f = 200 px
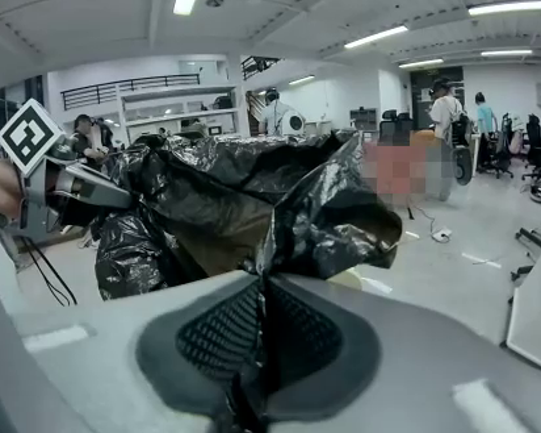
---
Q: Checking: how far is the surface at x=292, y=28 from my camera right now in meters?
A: Somewhere near 2.69 m.
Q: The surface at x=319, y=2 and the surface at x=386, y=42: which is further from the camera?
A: The surface at x=386, y=42 is more distant.
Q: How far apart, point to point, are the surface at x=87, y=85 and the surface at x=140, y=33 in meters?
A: Around 6.82 m, point to point.
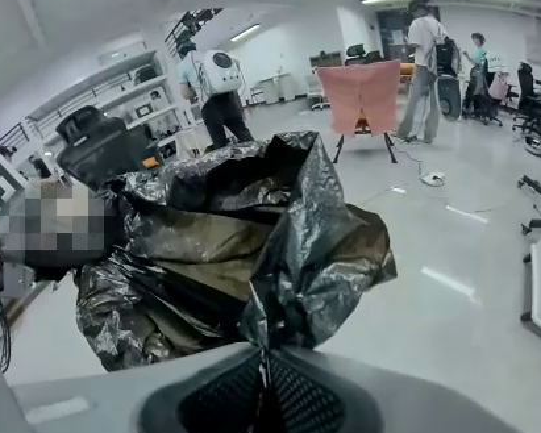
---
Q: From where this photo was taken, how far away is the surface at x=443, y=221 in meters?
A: That's 1.03 m.
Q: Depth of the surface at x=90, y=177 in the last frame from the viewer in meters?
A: 1.04 m from the camera.
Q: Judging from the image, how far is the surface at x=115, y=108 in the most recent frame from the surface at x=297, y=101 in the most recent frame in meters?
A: Somewhere around 4.39 m.
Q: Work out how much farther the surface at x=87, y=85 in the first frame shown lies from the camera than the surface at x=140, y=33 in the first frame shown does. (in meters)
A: Approximately 3.21 m.
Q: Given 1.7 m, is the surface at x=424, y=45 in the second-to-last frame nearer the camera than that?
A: No
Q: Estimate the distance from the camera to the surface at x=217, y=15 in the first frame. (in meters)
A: It's roughly 1.98 m from the lens.
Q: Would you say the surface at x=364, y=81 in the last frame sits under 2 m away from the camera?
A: Yes
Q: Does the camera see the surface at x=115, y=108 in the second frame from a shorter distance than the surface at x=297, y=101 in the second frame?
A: Yes
